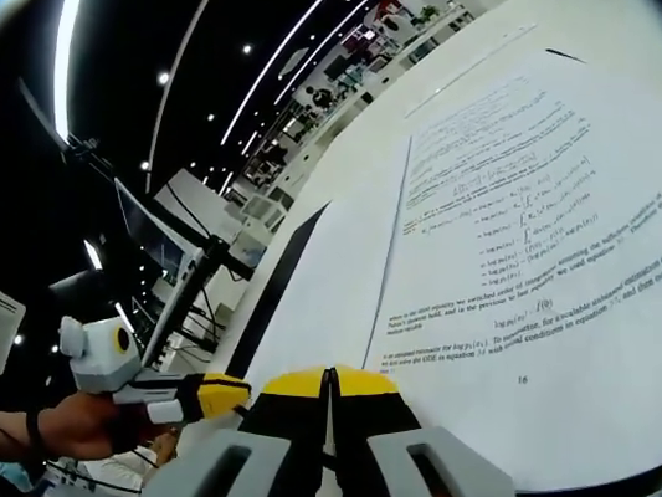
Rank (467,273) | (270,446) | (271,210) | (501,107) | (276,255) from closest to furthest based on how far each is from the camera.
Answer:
(270,446) → (467,273) → (501,107) → (276,255) → (271,210)

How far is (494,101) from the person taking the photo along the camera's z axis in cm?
16.2

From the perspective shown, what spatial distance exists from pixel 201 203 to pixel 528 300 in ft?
16.092

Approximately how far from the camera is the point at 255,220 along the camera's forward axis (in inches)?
133.19

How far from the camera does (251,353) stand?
0.283 metres

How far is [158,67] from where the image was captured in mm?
2032

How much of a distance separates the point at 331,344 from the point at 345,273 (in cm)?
6.3

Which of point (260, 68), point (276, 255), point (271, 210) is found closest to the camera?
point (276, 255)

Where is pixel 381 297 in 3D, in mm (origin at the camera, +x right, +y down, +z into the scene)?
(29, 27, 143)

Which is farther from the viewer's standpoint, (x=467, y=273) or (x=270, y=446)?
(x=467, y=273)

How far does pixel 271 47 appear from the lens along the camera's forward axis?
3905mm

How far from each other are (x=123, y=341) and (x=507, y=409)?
0.292 meters

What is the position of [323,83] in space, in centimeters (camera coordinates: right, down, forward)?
(-15.3, -388.4, 533.2)

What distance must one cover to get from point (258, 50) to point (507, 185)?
17.203 ft

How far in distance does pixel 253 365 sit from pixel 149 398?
0.115 meters

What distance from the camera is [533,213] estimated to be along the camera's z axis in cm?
8.6

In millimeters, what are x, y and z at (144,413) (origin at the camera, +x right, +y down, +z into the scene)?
(-162, 143, 152)

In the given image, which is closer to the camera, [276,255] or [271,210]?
[276,255]

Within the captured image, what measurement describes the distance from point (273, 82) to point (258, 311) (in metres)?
6.329

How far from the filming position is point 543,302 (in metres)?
0.064

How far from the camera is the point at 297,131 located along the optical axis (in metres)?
5.319

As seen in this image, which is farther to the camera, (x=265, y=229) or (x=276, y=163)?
(x=276, y=163)

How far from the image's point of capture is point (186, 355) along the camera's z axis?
53.66 inches
